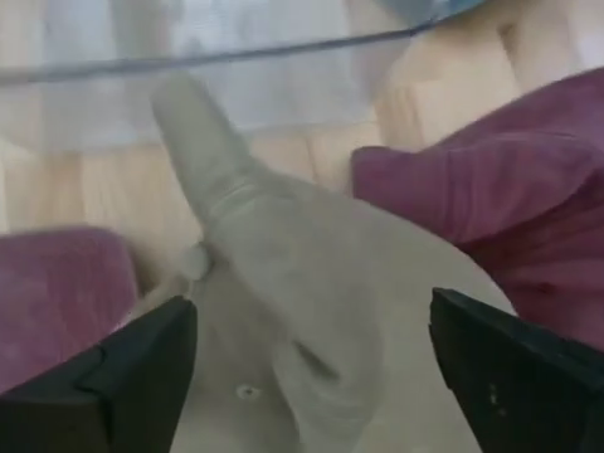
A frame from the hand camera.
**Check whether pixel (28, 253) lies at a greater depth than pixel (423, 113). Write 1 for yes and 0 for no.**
0

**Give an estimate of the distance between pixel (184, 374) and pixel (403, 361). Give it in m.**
0.096

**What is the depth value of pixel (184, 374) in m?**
0.091

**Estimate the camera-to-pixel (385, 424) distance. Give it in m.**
0.154

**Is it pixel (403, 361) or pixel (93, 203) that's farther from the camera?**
pixel (93, 203)

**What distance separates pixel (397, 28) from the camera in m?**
0.268

